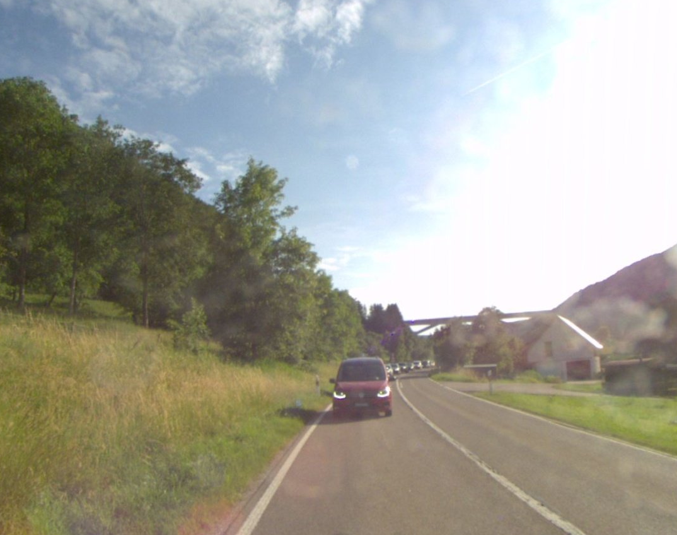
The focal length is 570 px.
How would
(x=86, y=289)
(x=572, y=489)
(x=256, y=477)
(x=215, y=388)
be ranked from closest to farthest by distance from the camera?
(x=572, y=489)
(x=256, y=477)
(x=215, y=388)
(x=86, y=289)

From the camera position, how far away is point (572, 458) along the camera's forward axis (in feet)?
29.2

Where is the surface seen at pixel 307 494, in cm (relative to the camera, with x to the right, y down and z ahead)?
(-40, 296, 716)

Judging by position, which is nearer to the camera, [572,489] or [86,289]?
[572,489]

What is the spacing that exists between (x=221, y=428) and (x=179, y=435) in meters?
3.00

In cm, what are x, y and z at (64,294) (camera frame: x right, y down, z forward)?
(-2892, 306, 6143)

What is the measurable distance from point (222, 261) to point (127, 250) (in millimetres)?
26107

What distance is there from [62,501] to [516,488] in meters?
5.57

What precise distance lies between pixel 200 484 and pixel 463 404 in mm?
15165

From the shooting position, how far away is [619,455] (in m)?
9.19

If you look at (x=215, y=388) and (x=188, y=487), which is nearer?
(x=188, y=487)

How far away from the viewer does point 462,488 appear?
23.3 feet

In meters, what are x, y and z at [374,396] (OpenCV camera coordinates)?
(1.04, 3.74, 16.26)

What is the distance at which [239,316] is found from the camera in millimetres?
36410

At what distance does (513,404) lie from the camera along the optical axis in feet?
64.7

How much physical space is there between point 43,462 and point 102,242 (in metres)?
59.8

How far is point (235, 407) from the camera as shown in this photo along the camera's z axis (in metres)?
16.7

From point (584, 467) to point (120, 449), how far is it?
694 cm

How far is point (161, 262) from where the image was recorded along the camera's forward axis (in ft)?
180

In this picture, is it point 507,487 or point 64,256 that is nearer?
point 507,487

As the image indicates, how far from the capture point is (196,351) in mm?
27716

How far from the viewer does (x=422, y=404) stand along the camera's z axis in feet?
70.2

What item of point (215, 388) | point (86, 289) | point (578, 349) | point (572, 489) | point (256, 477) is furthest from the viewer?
point (578, 349)
